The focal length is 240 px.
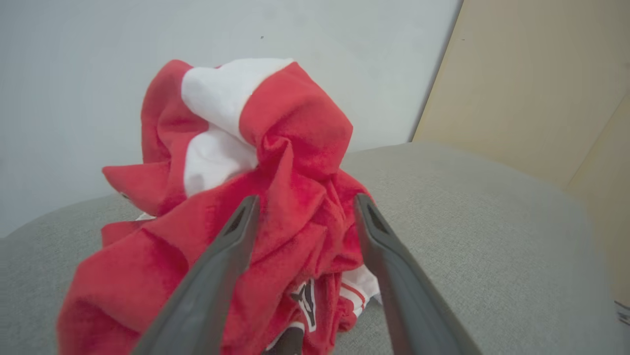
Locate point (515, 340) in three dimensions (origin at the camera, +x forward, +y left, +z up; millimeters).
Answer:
(197, -170, -124)

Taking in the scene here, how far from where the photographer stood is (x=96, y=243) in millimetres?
191

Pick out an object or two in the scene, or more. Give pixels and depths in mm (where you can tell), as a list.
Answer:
- clothing [275, 148]
- grey seat [472, 207]: 369 mm

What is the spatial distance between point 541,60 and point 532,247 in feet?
1.849

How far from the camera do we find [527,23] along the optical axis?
0.565 metres

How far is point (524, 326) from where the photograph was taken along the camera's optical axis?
21.1cm

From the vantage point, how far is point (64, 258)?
6.82 inches

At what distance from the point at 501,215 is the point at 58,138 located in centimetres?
63.6

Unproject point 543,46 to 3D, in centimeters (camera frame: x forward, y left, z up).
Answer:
(55.9, -55.7, 36.6)

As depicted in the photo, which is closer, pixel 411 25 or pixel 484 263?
pixel 484 263

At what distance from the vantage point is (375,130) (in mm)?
729

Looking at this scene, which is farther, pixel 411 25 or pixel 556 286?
pixel 411 25

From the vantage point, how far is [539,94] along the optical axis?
1.962ft

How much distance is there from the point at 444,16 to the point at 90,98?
0.825 metres

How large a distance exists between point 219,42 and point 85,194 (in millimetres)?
312

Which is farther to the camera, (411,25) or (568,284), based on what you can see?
(411,25)

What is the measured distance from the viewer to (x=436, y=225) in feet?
1.051

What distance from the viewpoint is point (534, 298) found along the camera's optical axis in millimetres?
240
